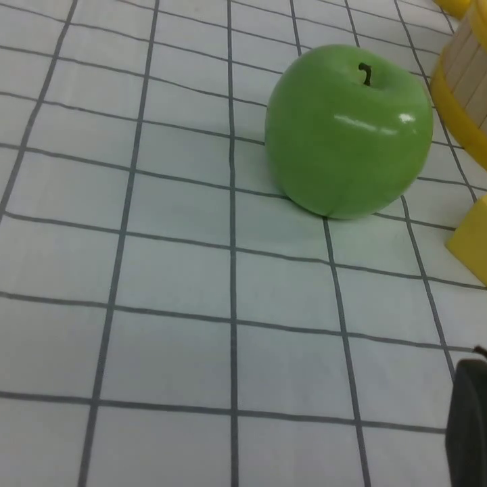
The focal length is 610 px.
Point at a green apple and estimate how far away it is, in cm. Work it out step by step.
Location: (349, 110)
Endpoints: (307, 209), (382, 58)
Size in the image = √((382 − 307)² + (209 − 58)²) = 169 px
Physical size ≈ 7.8 cm
Depth = focal length × physical size ÷ size in the image = 610 × 7.8 ÷ 169 = 28.2 cm
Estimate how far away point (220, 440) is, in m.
0.209
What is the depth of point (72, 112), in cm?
30.4
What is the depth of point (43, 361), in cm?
21.1
